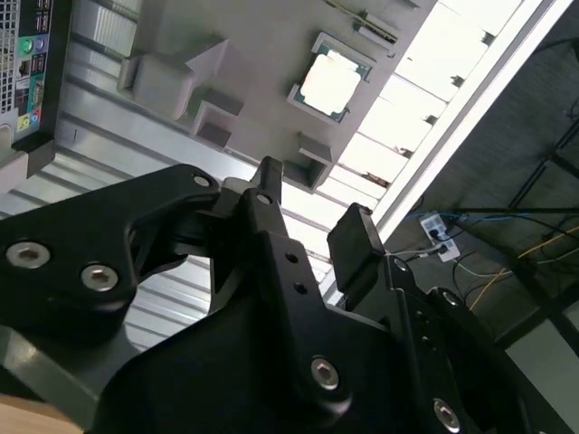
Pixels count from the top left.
I need to know if the chip seen at [330, 83] is closer than 16 inches to the camera. Answer yes or no. -> Yes
I need to know if the surface at [423, 259] is closer than 120 inches to the camera. Answer yes or no. -> Yes
I need to know if the surface at [123, 30] is closer than 7.2 inches to the camera. Answer yes or no. -> No
I need to know if the surface at [235, 218] is closer than 8 inches to the camera. Answer yes or no. -> Yes
I need to know if the surface at [326, 322] is closer than 4 inches to the camera. Answer yes or no. -> Yes
I need to know if the surface at [473, 231] is closer than 23 inches to the camera. Answer yes or no. -> No
Based on this photo, what's the distance between the chip seen at [330, 83] and the surface at [365, 103], in inches? Digits only. -> 1.7
From where this photo was taken, how far away is the surface at [365, 103], in inches? Digits only. -> 13.1
